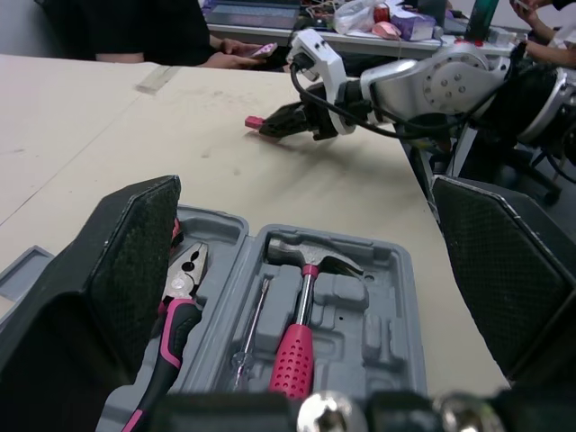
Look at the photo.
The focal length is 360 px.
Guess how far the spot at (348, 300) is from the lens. 23.4cm
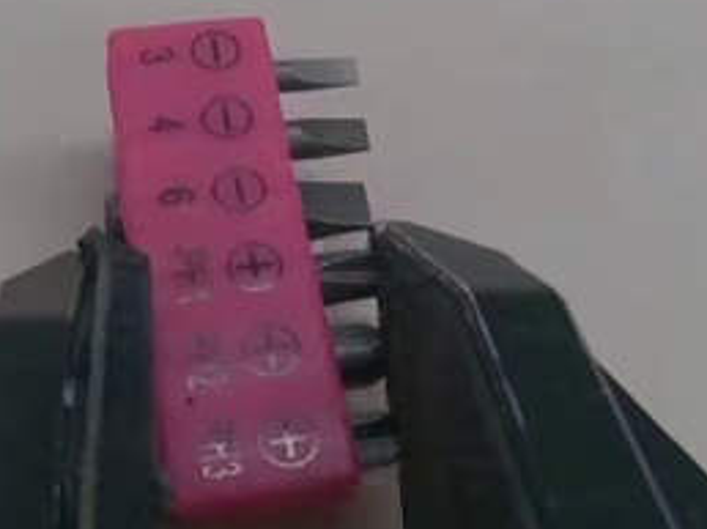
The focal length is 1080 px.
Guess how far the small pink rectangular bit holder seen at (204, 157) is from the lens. 9.9cm
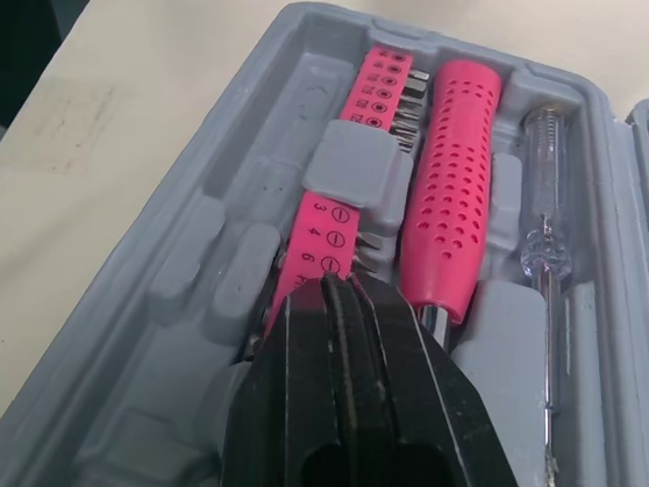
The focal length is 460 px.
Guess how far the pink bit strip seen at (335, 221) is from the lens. 11.9cm
